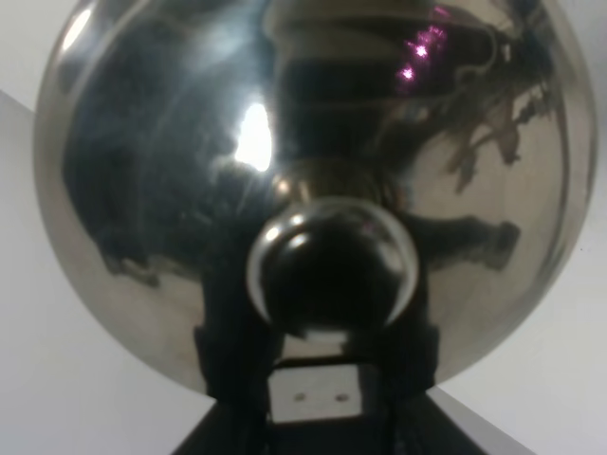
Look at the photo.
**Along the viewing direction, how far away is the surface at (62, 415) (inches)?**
16.5

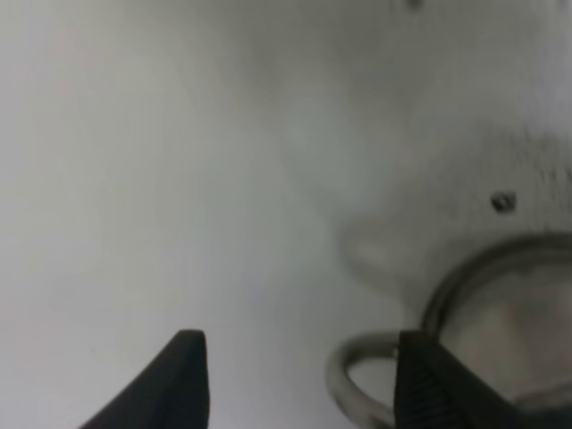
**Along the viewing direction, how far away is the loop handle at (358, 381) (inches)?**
9.0

